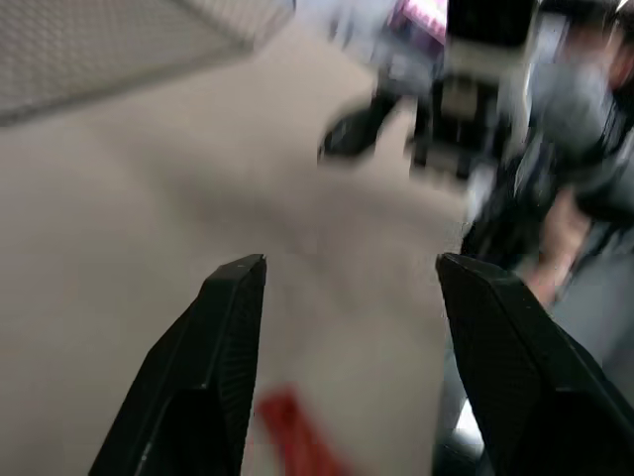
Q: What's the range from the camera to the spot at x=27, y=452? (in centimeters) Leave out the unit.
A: 11.0
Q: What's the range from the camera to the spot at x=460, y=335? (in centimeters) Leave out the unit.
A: 8.6
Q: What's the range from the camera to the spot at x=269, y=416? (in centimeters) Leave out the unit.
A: 15.5
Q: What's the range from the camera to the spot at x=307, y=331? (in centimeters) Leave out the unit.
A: 19.7
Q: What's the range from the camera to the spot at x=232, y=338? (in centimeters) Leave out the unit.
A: 6.7
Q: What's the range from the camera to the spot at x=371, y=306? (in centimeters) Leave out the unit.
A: 23.9
